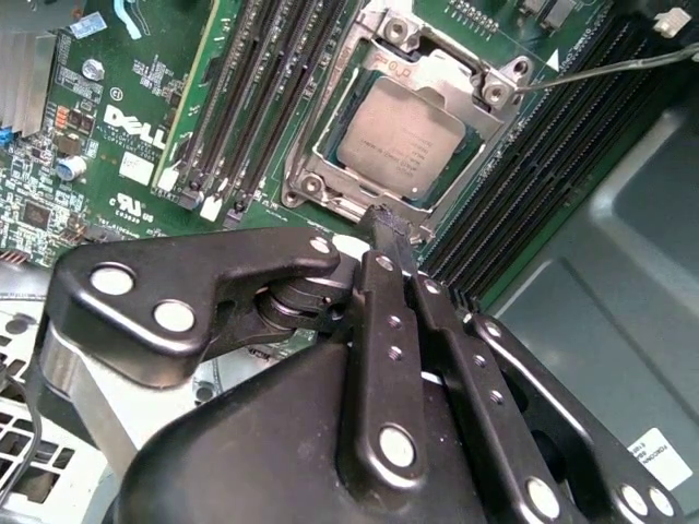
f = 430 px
Measured in 3D, the distance from point <187, 285> to point <563, 262> is 17.6 centimetres.
From where the picture was taken, point <464, 95> is about 16.6 centimetres away.
The z-distance from the camera to point <388, 36> is 15.8 centimetres.
